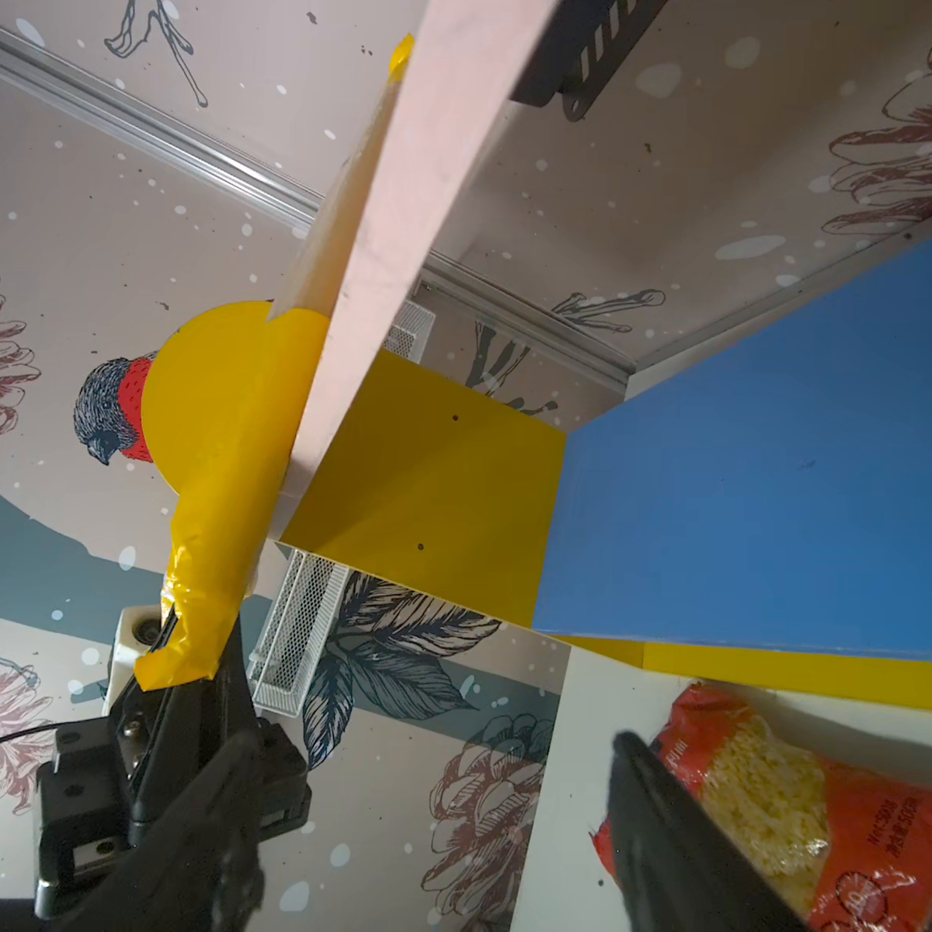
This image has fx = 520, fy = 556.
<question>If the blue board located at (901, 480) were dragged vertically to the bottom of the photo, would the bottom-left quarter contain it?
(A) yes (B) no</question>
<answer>(B)</answer>
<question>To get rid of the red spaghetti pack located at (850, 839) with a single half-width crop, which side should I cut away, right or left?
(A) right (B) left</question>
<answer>(A)</answer>
